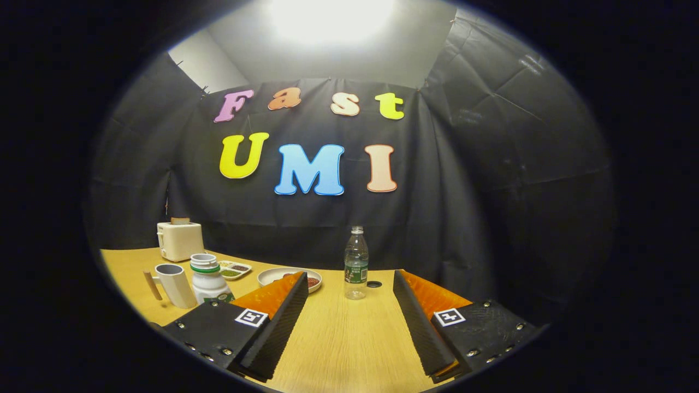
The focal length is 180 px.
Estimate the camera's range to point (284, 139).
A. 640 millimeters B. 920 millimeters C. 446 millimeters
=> B
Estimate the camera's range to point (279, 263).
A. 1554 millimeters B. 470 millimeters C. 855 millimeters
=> C
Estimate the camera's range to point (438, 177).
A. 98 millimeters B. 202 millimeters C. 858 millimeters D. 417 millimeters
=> C
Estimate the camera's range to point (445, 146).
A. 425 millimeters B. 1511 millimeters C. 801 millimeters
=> C
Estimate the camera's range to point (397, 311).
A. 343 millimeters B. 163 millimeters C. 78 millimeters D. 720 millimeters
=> A
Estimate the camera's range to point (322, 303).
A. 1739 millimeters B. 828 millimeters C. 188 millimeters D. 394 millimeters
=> D
